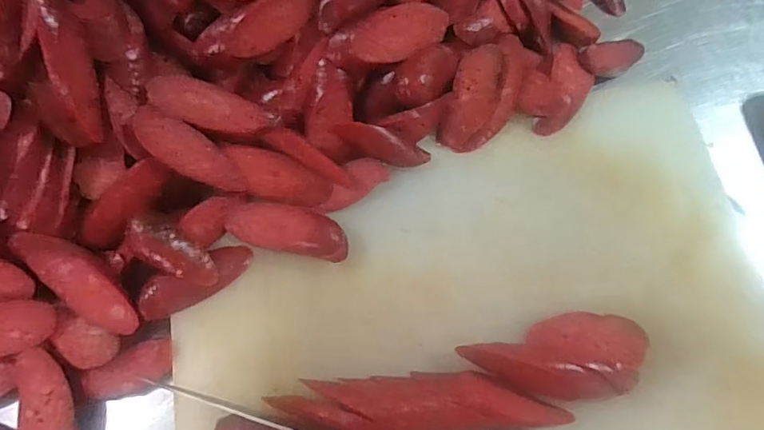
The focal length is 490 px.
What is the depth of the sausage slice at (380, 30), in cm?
37.4
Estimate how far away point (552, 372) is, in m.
0.317
